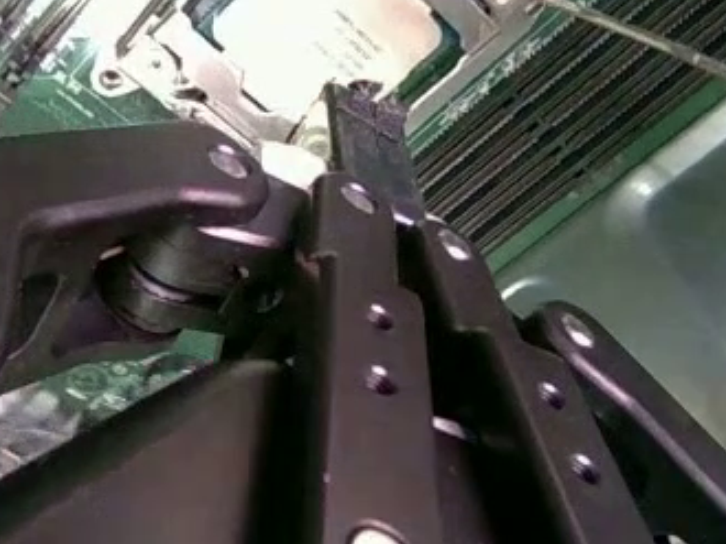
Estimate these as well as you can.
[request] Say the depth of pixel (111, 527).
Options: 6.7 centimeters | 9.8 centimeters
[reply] 6.7 centimeters
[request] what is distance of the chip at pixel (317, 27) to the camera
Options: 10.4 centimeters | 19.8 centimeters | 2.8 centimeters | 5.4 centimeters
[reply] 19.8 centimeters
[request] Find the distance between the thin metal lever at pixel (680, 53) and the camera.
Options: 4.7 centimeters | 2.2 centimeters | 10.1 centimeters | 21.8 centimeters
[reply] 21.8 centimeters
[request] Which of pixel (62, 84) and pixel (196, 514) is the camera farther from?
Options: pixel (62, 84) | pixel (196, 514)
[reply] pixel (62, 84)
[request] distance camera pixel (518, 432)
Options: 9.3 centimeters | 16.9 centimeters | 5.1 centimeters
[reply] 9.3 centimeters
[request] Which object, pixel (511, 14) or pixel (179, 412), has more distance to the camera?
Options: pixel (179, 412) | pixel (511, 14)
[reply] pixel (511, 14)
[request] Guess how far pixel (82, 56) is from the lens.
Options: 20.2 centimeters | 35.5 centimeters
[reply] 20.2 centimeters
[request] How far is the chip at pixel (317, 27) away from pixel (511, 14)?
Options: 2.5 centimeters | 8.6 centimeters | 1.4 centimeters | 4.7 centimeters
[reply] 4.7 centimeters
